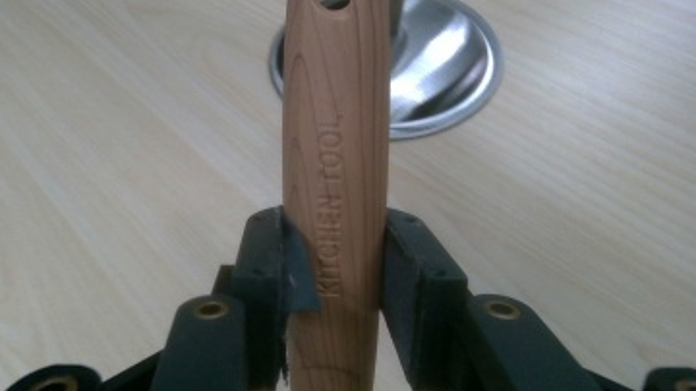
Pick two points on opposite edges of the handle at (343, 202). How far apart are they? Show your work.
Real size ≈ 2.2 cm
Opposite edges: (285, 202), (386, 203)
Size in pixels = √((386 − 285)² + (203 − 202)²) = 101 px
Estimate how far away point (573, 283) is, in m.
0.192
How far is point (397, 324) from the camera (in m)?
0.086
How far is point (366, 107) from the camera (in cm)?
8.3
